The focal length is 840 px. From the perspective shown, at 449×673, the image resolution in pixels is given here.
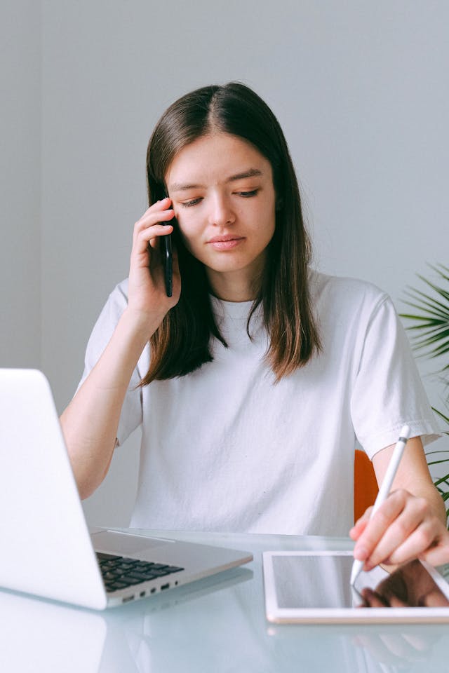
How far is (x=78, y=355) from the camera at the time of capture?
3.19 meters

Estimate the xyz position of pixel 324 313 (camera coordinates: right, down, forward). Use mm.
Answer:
(186, -44, 1562)

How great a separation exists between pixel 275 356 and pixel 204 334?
14cm

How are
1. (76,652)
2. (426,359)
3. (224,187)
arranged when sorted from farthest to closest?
(426,359) > (224,187) > (76,652)

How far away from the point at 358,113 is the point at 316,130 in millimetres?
157

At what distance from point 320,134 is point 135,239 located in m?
1.65

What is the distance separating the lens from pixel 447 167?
284 cm

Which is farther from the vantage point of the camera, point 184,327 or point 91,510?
point 91,510

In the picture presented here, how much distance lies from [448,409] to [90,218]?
4.87 feet

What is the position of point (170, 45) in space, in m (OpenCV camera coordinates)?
(-0.20, -1.08, 3.13)

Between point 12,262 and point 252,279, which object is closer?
point 252,279

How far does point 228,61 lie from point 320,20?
1.18 ft

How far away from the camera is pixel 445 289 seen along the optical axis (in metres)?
2.88

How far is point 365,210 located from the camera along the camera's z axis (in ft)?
9.62

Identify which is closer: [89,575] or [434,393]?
[89,575]

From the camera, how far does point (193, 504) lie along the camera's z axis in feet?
4.91

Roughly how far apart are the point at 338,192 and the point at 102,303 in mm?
968

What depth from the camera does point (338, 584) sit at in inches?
33.4

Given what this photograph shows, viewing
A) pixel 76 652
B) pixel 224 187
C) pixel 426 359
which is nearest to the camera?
pixel 76 652

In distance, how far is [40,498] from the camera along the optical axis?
0.74m

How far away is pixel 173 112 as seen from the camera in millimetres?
1477

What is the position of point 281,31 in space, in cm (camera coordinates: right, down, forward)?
(21, -110, 302)

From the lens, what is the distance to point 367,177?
2.93 meters
